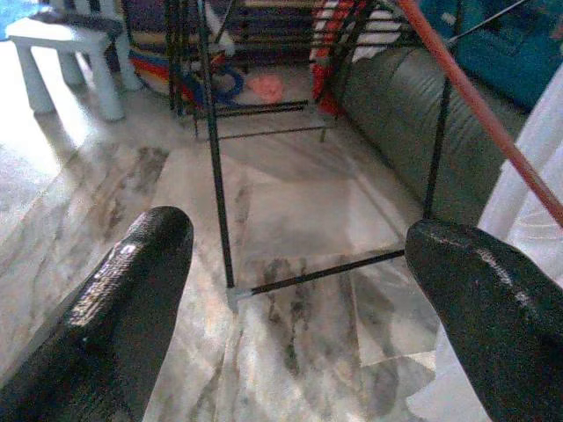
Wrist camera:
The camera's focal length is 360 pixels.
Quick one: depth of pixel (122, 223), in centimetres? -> 98.3
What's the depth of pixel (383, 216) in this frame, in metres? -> 1.122
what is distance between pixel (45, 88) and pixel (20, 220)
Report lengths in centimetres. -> 55.8
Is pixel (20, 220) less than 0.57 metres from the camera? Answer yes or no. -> No.
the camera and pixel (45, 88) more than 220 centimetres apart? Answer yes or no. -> No.
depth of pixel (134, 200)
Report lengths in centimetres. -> 104.8
